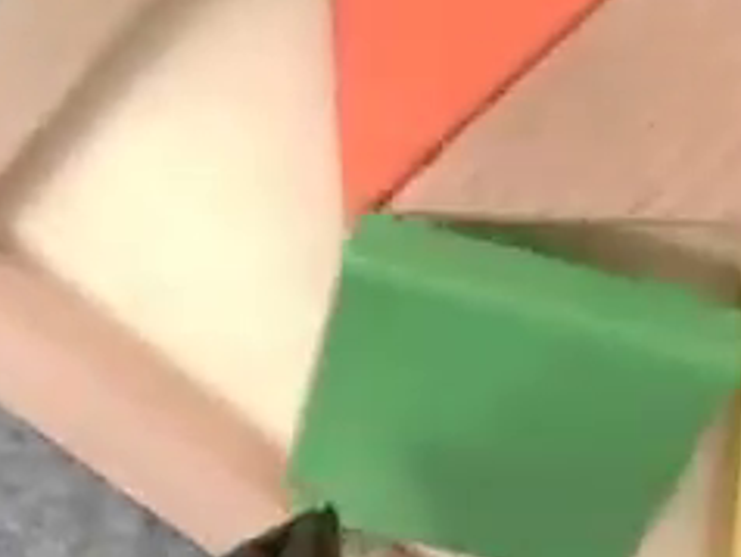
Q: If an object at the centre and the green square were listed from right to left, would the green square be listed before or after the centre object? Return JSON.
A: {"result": "before"}
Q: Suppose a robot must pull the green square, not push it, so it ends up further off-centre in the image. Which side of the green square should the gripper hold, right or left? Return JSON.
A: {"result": "right"}
